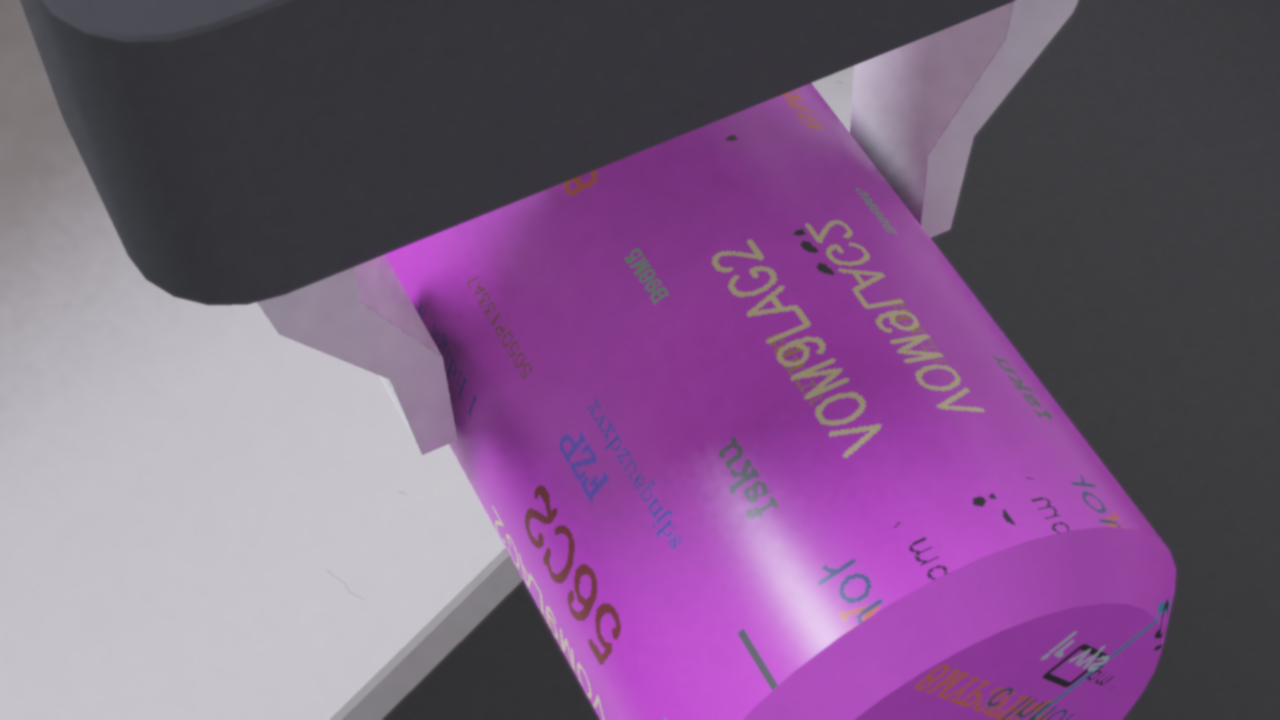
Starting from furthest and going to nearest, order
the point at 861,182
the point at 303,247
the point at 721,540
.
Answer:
the point at 861,182, the point at 721,540, the point at 303,247

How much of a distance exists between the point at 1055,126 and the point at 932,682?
1654 mm

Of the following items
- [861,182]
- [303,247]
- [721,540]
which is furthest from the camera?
[861,182]

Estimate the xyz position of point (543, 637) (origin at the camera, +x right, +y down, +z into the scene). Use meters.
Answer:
(-0.071, 0.203, 1.606)

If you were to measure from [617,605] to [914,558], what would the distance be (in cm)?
3.7

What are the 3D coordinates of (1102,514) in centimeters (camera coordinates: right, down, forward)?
(5.2, 1.7, 24.6)

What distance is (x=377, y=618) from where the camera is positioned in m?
0.65

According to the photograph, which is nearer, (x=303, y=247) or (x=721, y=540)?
(x=303, y=247)

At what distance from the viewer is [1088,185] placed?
181.6 centimetres

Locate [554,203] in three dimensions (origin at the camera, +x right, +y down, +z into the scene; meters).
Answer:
(-0.011, -0.019, 0.271)

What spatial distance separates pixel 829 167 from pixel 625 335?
0.04 meters

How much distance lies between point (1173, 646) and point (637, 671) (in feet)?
4.68

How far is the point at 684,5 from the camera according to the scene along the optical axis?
0.722 feet

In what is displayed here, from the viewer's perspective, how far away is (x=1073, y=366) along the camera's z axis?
1.73m

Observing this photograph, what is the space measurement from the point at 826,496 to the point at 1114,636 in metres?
0.04

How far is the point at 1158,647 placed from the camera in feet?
0.86

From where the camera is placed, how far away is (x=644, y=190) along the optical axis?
0.27 m

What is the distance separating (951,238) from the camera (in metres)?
1.79

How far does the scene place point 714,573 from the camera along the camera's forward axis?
243 millimetres

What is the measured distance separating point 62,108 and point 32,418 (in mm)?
473

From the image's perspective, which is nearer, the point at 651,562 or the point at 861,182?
the point at 651,562

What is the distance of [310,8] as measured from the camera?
19.7 centimetres
